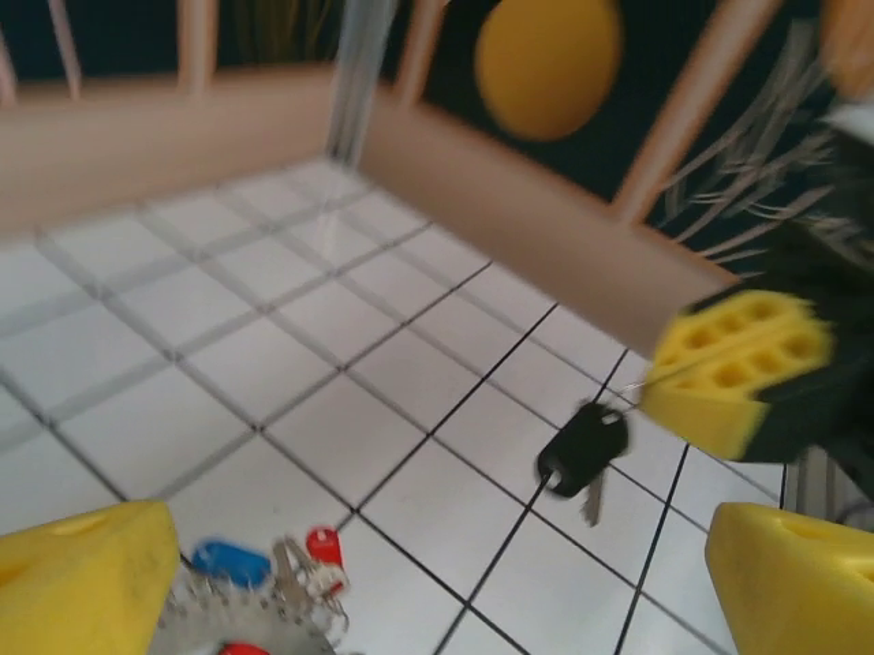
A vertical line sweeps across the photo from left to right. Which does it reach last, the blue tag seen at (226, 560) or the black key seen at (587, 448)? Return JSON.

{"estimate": "the black key"}

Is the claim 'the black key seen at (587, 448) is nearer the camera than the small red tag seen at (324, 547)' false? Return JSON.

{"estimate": "no"}

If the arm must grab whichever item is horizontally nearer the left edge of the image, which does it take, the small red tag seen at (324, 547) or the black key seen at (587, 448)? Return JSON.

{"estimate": "the small red tag"}

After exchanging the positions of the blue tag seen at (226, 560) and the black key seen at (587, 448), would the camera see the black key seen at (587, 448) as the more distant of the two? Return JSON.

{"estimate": "yes"}

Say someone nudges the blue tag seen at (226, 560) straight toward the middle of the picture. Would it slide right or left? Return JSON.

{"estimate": "right"}

